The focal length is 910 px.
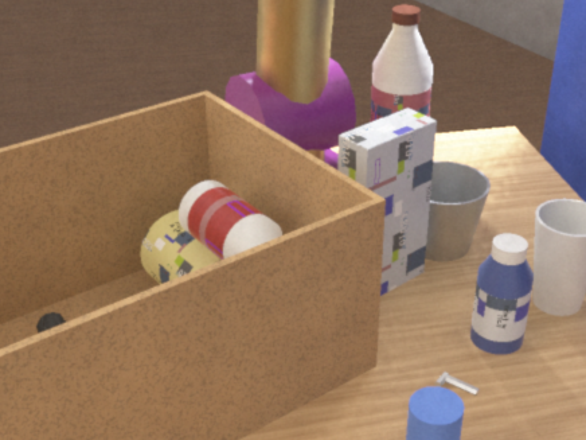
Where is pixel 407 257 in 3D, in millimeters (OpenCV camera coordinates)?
(113, 37, 886)

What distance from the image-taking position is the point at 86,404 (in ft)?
1.998

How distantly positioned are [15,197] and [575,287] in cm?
51.1

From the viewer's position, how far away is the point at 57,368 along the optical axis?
0.581m

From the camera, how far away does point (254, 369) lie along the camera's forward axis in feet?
2.287

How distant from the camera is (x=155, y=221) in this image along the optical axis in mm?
905

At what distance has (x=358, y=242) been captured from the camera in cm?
70.8

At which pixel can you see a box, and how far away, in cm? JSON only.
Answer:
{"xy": [398, 178], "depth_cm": 82.5}

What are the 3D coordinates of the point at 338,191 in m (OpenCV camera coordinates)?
(0.037, -0.023, 0.745)

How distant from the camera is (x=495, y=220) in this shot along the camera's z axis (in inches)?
39.48

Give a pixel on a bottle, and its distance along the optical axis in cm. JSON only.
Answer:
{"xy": [225, 220], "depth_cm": 76.6}

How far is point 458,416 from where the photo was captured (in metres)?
0.631

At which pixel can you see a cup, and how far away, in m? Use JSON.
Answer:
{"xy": [566, 253], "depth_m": 0.808}

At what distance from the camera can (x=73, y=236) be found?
2.805 feet
